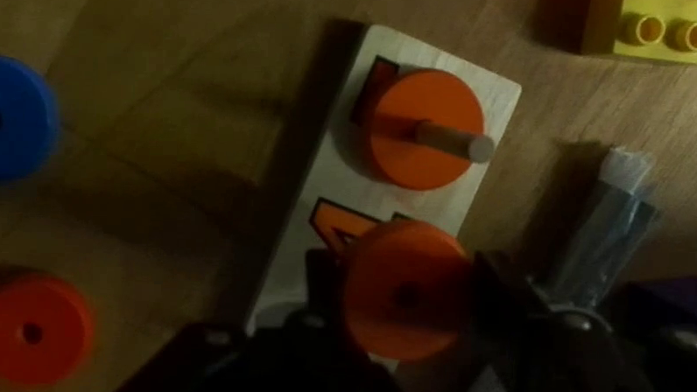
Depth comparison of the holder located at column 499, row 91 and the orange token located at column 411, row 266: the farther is the holder.
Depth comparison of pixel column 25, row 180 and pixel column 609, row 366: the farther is pixel column 25, row 180.
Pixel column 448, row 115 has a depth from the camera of 0.202 m.
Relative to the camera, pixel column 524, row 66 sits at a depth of 0.224 m.
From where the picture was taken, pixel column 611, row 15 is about 0.210 m away.
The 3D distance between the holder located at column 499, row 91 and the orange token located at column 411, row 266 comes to 0.083 m.
